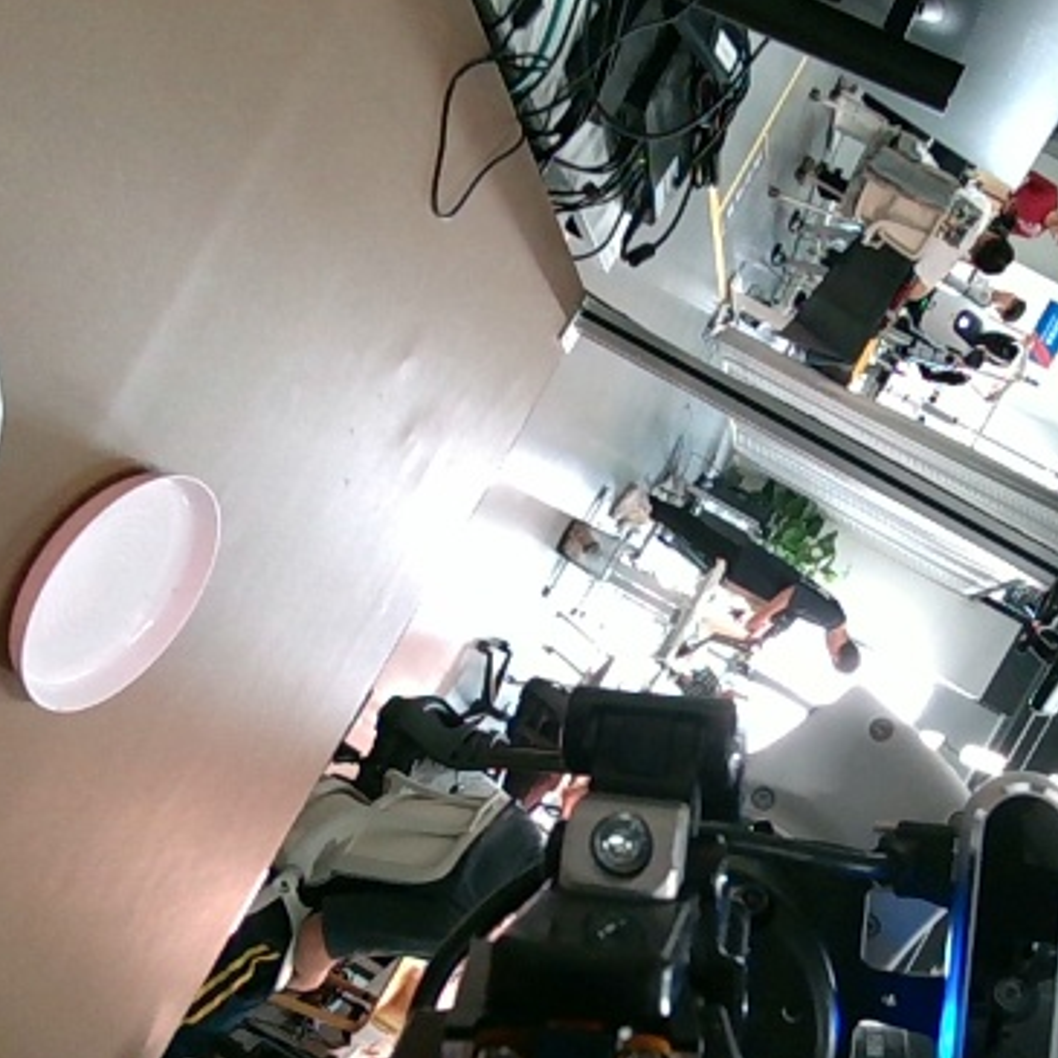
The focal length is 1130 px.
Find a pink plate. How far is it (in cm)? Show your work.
Pixel: (114, 584)
Opposite edges: (36, 702), (187, 476)
Apparent size = √((187 - 36)² + (702 - 476)²) = 272 px
Physical size ≈ 18.6 cm
Depth = focal length × physical size / apparent size = 1130 × 18.6 / 272 = 77.3 cm
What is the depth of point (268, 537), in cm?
98.0
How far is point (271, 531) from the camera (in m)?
0.983
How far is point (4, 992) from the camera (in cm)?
97.0
